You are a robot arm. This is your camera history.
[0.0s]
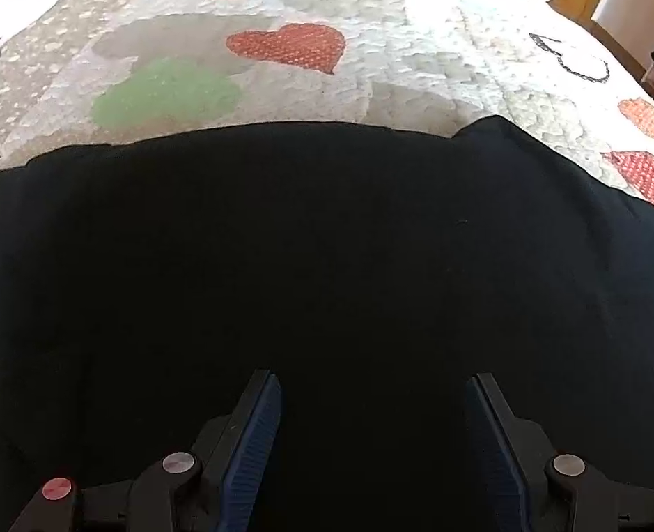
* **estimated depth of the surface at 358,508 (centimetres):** 11.1
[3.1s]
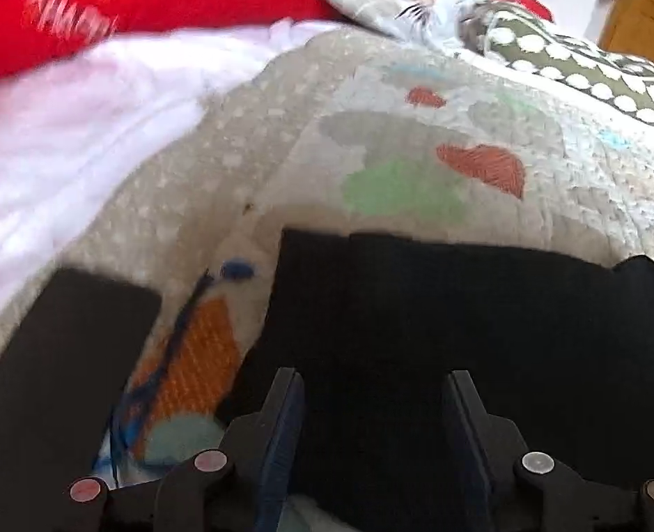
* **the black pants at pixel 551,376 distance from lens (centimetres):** 18.8
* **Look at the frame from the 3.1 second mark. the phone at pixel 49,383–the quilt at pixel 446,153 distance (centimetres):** 36.4
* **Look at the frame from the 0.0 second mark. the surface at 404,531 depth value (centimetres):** 10.9
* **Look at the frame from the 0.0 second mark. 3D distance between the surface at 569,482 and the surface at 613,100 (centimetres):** 41.1
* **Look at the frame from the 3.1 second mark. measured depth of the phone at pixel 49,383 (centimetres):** 17.6
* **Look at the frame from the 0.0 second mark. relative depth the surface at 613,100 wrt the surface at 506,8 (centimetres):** -12.6
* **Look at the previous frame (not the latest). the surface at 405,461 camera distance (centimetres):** 12.0
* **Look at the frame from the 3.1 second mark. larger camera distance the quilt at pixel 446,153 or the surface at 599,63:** surface at 599,63
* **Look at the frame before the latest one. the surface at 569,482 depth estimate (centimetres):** 6.2
